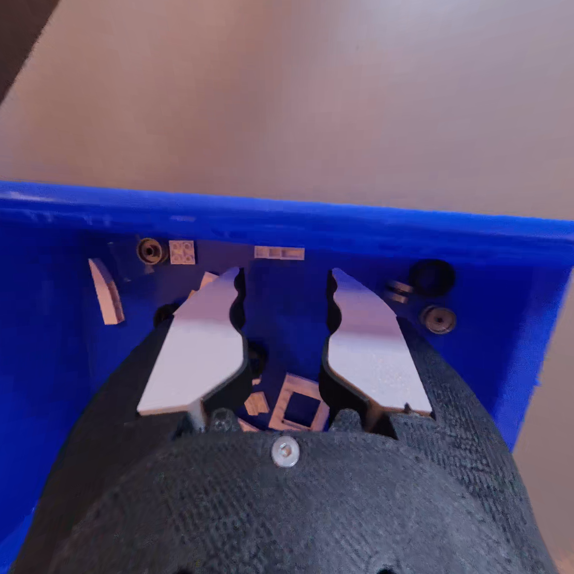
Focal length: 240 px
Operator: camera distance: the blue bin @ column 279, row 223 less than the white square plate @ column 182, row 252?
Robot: Yep.
